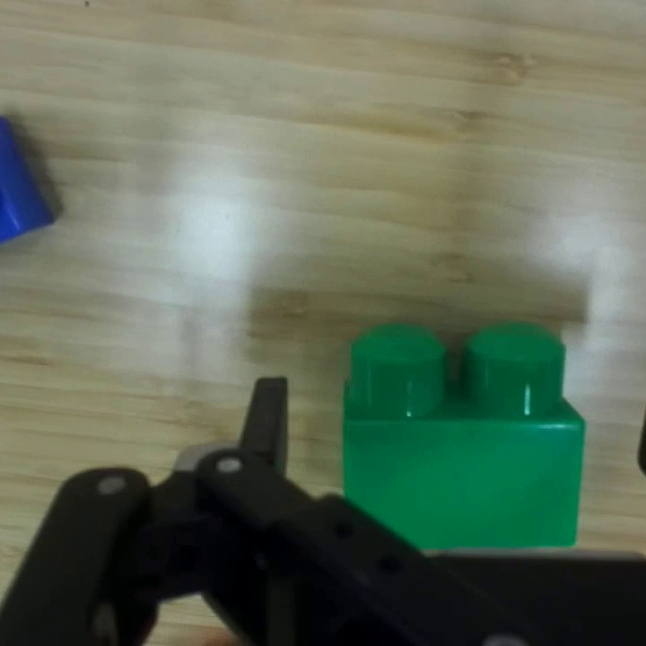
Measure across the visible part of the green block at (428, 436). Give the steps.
True size ~ 6.6 cm
Edge pixels: (342, 437), (584, 435)
Apparent size = sqrt((584 - 342)**2 + (437 - 435)**2) = 242 px
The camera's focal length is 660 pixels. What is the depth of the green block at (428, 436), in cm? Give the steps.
Distance = focal length * true size / apparent size = 660 * 6.6 / 242 = 18.0 cm
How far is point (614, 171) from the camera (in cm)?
19.8
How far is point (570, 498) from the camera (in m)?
0.185
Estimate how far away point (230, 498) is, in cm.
10.6
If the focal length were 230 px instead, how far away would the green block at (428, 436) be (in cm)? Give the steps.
Distance = focal length * true size / apparent size = 230 * 6.6 / 242 = 6.3 cm
